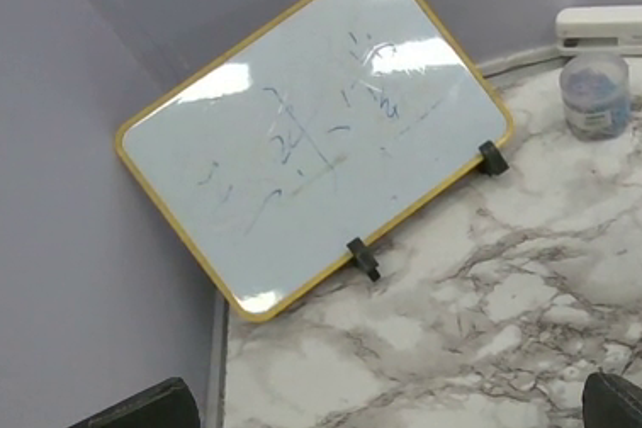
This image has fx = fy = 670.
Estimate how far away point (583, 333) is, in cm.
51.6
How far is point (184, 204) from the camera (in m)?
0.573
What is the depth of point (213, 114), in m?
0.579
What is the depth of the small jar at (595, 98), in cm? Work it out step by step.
Actual size ≈ 7.6 cm
Edges: (590, 52), (601, 138)
Apparent size = √((601 - 590)² + (138 - 52)²) = 87 px
Depth = focal length × actual size / apparent size = 670 × 7.6 / 87 = 58.5 cm
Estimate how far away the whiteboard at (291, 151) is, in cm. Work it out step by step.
Actual size ≈ 29.5 cm
Edges: (180, 234), (447, 36)
Apparent size = √((447 - 180)² + (234 - 36)²) = 332 px
Depth = focal length × actual size / apparent size = 670 × 29.5 / 332 = 59.5 cm
